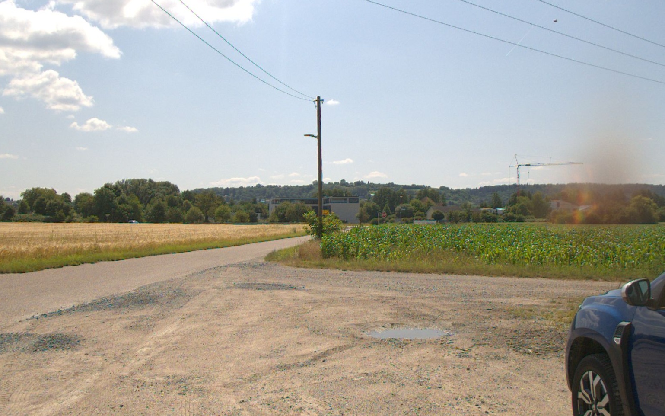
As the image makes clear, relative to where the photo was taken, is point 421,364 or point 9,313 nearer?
point 421,364

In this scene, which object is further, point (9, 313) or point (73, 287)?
point (73, 287)

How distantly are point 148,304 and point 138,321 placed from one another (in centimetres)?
219

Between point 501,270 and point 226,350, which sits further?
point 501,270

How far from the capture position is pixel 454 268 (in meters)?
19.1

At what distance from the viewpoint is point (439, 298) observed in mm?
13808

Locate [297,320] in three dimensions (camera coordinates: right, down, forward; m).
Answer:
(-0.55, 1.65, 10.79)

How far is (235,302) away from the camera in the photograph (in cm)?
1287

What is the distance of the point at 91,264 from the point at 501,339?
1673 centimetres

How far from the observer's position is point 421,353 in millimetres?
8302

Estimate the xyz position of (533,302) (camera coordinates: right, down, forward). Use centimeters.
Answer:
(382, 170, 1345)

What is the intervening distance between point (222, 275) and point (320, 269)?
351cm

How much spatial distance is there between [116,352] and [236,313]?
3400 millimetres

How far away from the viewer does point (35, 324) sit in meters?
9.85

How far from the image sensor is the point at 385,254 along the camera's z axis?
2399 cm

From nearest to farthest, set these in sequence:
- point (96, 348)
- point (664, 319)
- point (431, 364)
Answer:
point (664, 319)
point (431, 364)
point (96, 348)

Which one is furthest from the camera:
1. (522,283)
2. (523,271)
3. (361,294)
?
(523,271)

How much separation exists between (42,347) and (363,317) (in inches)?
196

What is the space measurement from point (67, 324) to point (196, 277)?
26.5 ft

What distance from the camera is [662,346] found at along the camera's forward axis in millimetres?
4268

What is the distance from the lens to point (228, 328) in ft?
32.8

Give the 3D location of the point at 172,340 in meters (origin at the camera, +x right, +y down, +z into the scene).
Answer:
(-2.07, 1.63, 8.95)

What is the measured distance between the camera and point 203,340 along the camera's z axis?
8996mm
